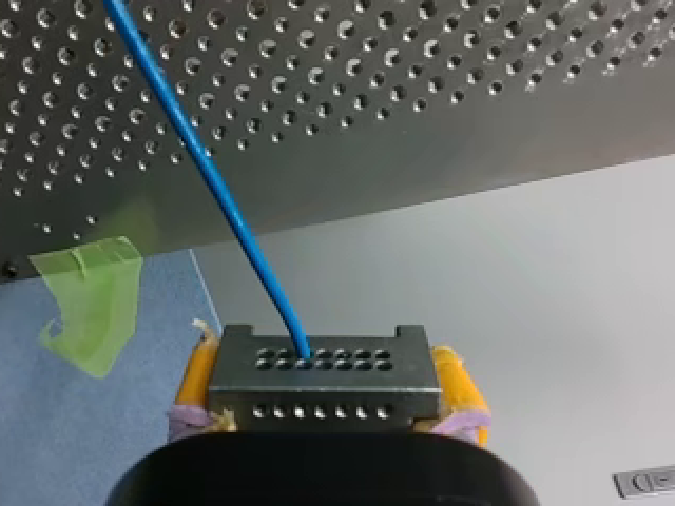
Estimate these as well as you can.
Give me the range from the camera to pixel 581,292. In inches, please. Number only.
18.1
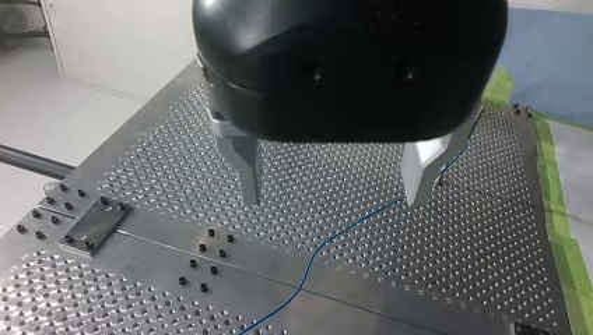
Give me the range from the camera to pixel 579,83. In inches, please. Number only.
46.9
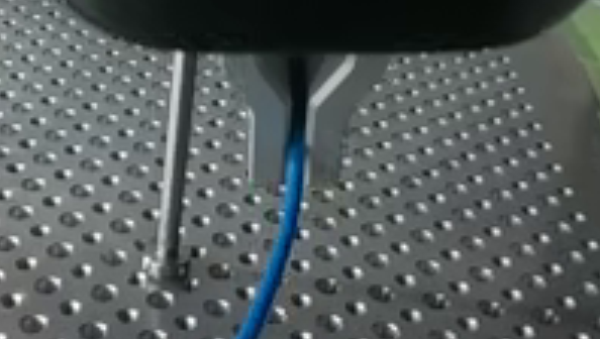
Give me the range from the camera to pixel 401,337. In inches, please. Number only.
12.8
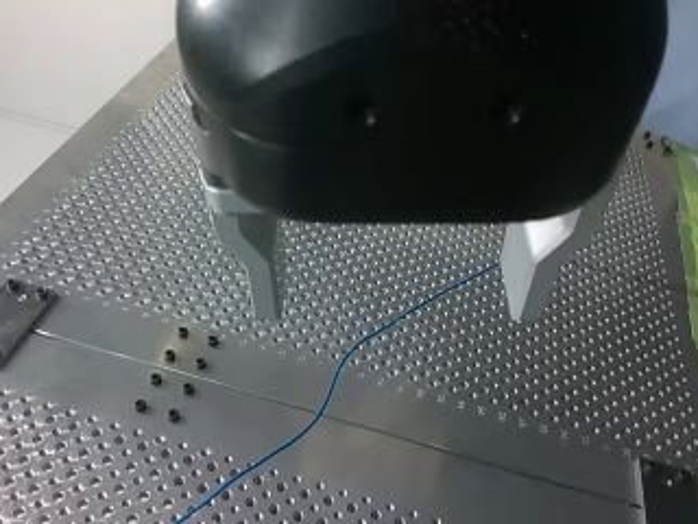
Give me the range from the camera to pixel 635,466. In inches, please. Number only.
24.0
